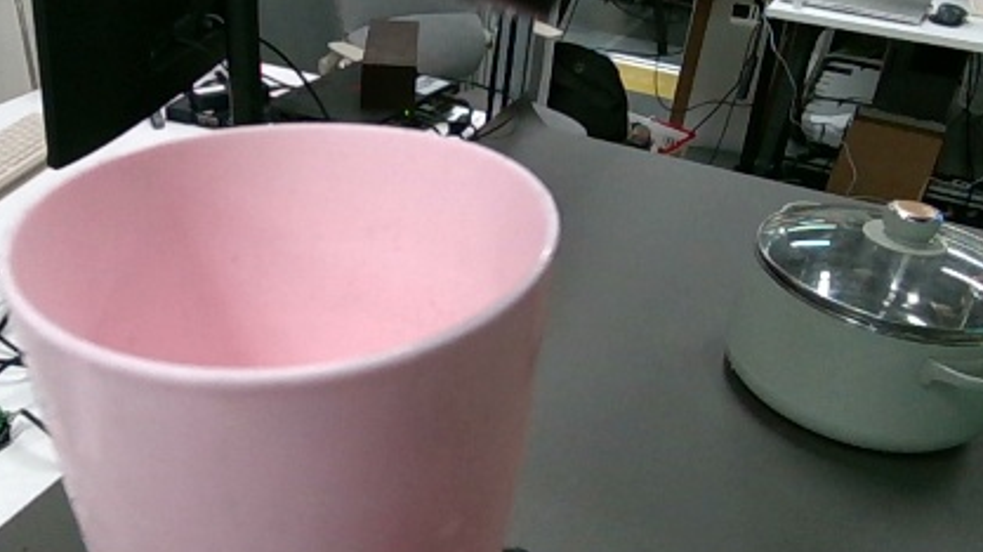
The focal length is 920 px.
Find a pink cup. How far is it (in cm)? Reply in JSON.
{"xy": [281, 324], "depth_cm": 15.8}
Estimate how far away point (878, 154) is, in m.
2.562
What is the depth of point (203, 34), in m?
1.127
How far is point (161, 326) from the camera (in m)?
0.144
